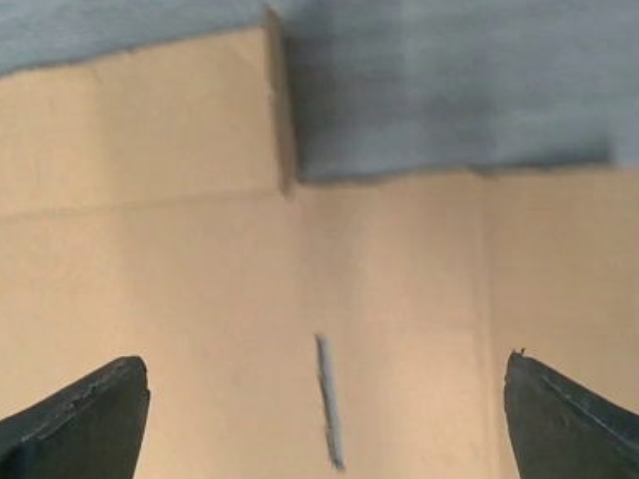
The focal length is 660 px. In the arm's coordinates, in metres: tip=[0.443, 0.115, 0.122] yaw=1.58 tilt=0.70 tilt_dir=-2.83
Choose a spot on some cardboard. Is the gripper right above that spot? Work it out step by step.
Cardboard: pixel (26, 229)
Going straight down, the gripper lands at: (392, 276)
Error right in the image ≈ -0.161 m
Error up in the image ≈ 0.012 m
Image right, in the arm's axes = (cos(yaw), sin(yaw)) = (cos(1.58), sin(1.58)) = (-0.009, 1.000)
Image up, in the arm's axes = (-sin(yaw), cos(yaw)) = (-1.000, -0.009)
Move = error right * image right + error up * image up = -0.161 * (-0.009, 1.000) + 0.012 * (-1.000, -0.009) = (-0.011, -0.161) m
New position = tip + move = (0.443, 0.115) + (-0.011, -0.161) = (0.432, -0.046) m
Length of the move = sqrt((-0.011)^2 + (-0.161)^2) = 0.161 m
Lined up (within 0.02 m)? 0.161 >= 0.02, so no
